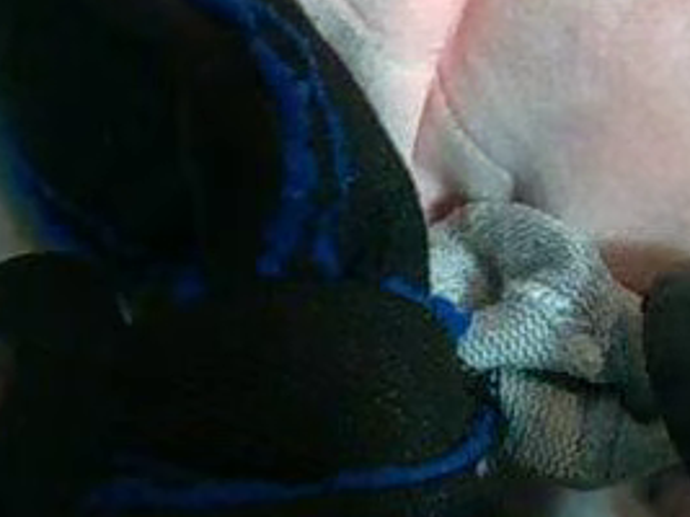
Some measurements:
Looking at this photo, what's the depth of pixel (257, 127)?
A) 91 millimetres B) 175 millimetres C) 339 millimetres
A)
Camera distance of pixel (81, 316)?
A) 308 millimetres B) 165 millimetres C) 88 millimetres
C)
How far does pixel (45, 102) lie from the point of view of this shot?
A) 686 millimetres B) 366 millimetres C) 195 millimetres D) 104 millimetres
D)
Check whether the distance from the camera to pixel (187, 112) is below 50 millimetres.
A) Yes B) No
B)
